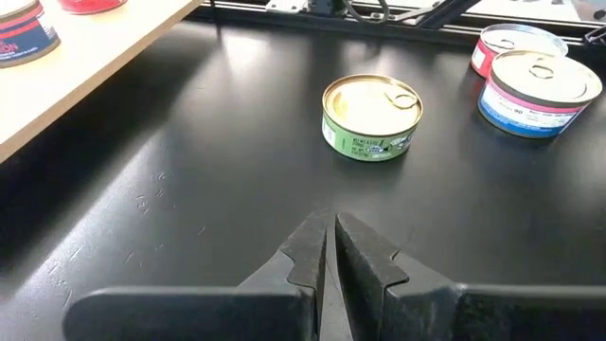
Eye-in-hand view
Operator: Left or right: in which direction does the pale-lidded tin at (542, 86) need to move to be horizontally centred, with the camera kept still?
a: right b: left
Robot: b: left
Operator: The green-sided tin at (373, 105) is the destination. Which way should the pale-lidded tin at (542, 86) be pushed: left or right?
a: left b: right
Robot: a: left
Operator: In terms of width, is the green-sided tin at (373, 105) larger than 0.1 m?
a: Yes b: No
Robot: b: No
